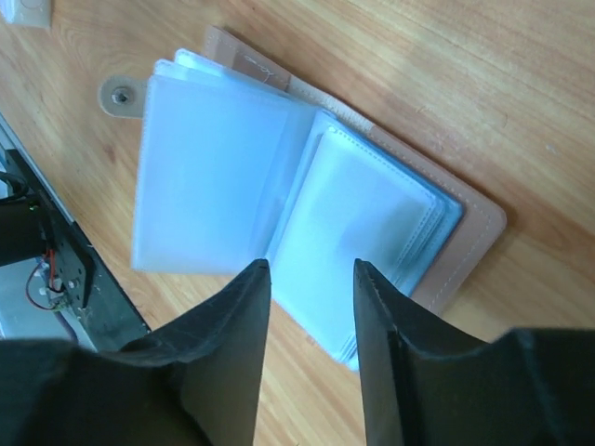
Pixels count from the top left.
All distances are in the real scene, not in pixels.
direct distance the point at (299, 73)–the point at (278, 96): 2cm
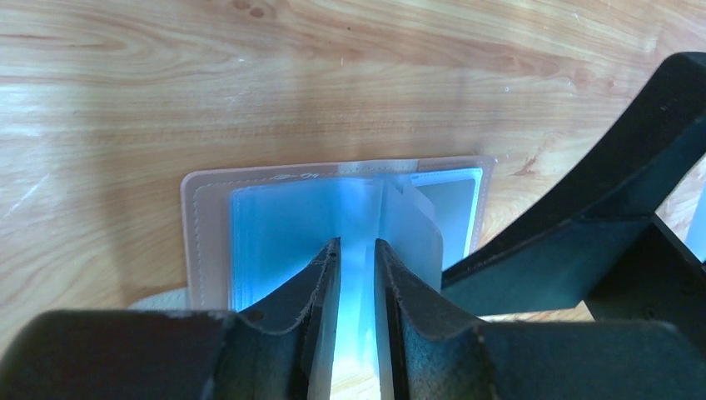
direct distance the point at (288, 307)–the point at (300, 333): 2cm
